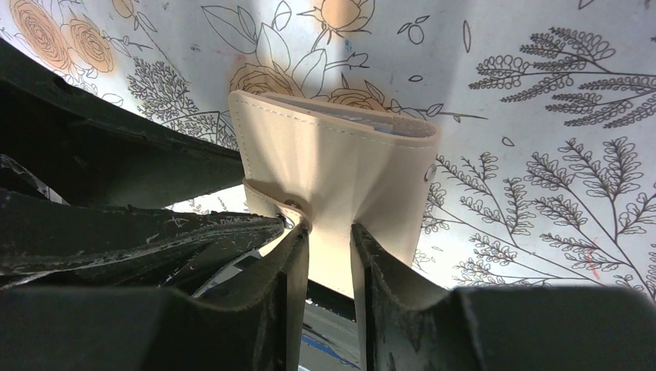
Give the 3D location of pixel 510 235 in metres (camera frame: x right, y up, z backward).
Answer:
(0.069, -0.018, -0.128)

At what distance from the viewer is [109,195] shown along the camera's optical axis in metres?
0.136

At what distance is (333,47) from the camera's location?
0.114m

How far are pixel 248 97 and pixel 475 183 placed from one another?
3.53 inches

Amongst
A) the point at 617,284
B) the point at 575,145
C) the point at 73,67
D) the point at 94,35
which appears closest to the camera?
the point at 575,145

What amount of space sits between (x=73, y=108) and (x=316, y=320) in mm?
200

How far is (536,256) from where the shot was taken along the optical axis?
0.129 metres

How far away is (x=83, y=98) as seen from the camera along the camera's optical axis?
0.113m

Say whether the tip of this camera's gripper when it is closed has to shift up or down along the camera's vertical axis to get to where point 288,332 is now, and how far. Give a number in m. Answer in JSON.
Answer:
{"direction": "down", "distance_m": 0.020}

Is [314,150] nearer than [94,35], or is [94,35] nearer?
[314,150]

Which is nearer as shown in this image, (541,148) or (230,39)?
(541,148)

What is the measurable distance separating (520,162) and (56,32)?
0.231 meters

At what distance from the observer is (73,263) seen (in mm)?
78

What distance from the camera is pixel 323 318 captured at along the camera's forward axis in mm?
239

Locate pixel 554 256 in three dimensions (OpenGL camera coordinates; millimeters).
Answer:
(84, -25, -125)

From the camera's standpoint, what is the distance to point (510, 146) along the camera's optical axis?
0.353 feet

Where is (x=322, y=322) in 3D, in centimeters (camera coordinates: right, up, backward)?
(-0.7, -9.8, -24.4)

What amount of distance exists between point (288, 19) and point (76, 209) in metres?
0.087

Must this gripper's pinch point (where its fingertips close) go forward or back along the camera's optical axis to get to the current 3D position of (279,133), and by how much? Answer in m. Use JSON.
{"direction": "back", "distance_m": 0.022}

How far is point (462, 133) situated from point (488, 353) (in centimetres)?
9.3

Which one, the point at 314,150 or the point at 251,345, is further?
the point at 314,150

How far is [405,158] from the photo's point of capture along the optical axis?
0.110m

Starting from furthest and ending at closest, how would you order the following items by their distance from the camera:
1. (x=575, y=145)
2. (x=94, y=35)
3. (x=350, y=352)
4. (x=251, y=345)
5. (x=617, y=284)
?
1. (x=350, y=352)
2. (x=94, y=35)
3. (x=617, y=284)
4. (x=575, y=145)
5. (x=251, y=345)

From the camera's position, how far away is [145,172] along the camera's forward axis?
0.441 feet

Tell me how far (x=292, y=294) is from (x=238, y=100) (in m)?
0.077

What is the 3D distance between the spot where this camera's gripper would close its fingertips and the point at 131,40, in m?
0.127

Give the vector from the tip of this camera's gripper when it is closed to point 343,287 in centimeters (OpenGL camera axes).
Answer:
(0.7, -3.5, -3.0)
